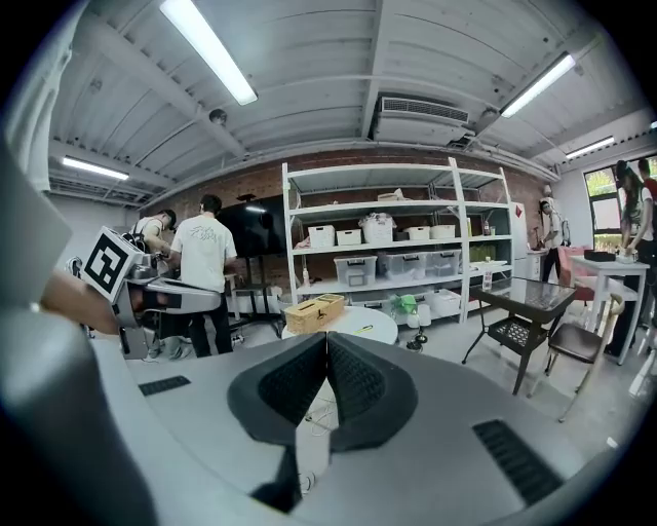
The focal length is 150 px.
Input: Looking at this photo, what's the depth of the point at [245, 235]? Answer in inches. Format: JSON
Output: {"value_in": 71.7}
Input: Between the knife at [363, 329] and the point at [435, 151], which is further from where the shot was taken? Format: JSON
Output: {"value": "point at [435, 151]"}
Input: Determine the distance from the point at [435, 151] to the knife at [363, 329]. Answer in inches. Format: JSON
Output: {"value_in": 118.4}
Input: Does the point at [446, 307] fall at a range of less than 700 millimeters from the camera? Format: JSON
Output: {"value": false}
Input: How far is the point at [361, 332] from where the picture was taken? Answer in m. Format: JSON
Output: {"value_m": 0.588}
